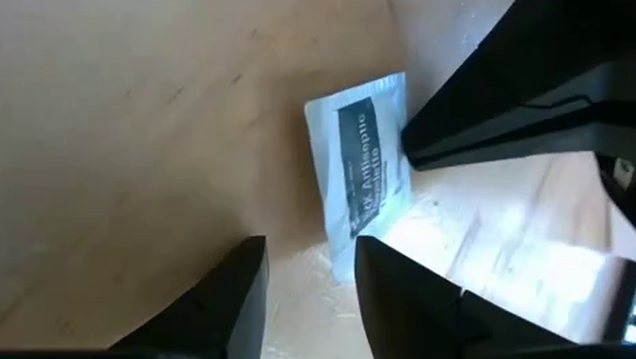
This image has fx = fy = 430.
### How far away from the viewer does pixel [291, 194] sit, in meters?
The camera is 0.110 meters from pixel [291, 194].

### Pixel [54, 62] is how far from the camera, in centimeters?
Looks like 6.5 centimeters.

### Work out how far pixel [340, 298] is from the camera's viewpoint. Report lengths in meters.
Roughly 0.132 meters from the viewpoint.

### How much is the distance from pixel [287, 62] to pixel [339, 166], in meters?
My estimate is 0.031 meters.

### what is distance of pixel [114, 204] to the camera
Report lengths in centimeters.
7.6 centimeters from the camera.

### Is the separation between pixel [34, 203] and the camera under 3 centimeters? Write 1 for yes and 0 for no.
0

